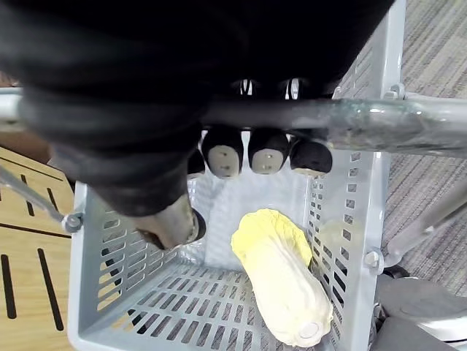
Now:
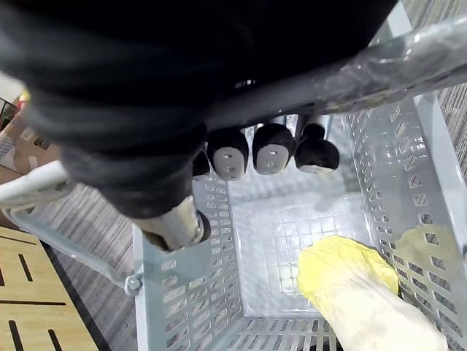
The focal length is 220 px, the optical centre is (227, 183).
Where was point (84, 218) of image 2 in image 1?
hidden
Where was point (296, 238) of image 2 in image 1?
hidden
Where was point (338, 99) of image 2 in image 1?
on the gripper
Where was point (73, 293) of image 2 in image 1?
hidden
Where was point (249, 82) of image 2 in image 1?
on the gripper
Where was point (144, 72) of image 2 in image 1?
on the gripper
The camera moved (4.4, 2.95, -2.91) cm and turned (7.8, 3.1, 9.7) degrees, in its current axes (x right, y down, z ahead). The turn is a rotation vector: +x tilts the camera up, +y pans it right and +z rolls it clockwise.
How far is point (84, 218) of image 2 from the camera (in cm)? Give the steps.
Match in image 1: hidden, so can't triangulate
Estimated depth ≈ 100.1 cm
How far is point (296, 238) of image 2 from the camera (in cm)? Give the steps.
Match in image 1: hidden, so can't triangulate
Estimated depth ≈ 34.2 cm
